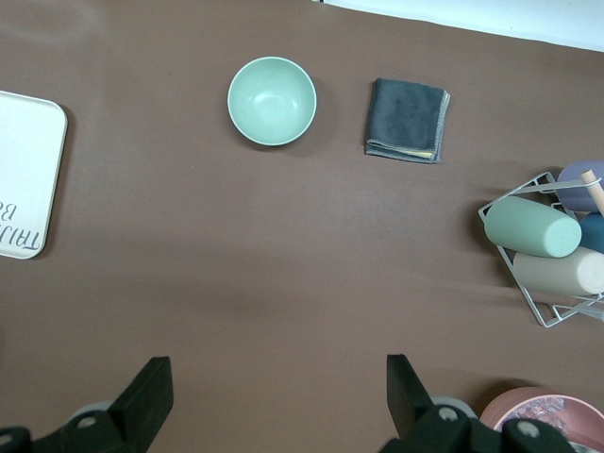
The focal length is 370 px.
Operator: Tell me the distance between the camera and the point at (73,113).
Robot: approximately 60.5 cm
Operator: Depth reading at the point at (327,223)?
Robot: approximately 60.8 cm
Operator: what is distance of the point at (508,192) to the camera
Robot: approximately 60.7 cm
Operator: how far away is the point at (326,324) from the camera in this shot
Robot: approximately 61.1 cm
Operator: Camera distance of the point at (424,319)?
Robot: approximately 61.1 cm
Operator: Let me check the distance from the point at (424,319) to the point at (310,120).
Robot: approximately 37.5 cm
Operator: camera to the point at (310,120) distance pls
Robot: approximately 56.2 cm
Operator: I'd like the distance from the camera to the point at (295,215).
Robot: approximately 60.8 cm
